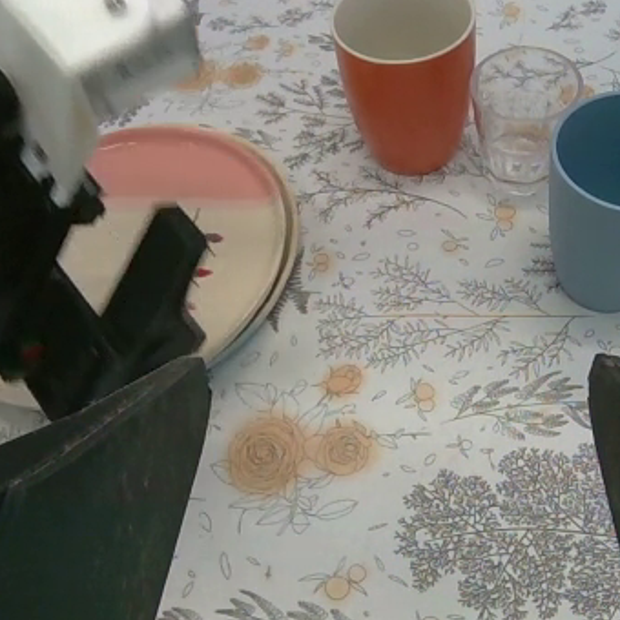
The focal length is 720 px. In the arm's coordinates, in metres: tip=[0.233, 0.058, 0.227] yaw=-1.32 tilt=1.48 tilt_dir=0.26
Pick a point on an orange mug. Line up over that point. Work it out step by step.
Orange mug: pixel (405, 26)
Where the gripper would land: (442, 592)
Offset right in the image ≈ -0.010 m
Offset up in the image ≈ 0.306 m
Image right, in the arm's axes = (cos(yaw), sin(yaw)) = (cos(-1.32), sin(-1.32)) = (0.248, -0.969)
Image up, in the arm's axes = (-sin(yaw), cos(yaw)) = (0.969, 0.248)
Move = offset right · image right + offset up · image up = -0.010 · (0.248, -0.969) + 0.306 · (0.969, 0.248) = (0.294, 0.086) m
New position = tip + move = (0.233, 0.058) + (0.294, 0.086) = (0.527, 0.144) m
Length of the move = √(0.294² + 0.086²) = 0.306 m
Lined up before the move (within 0.02 m)? 0.306 ≥ 0.02, so no
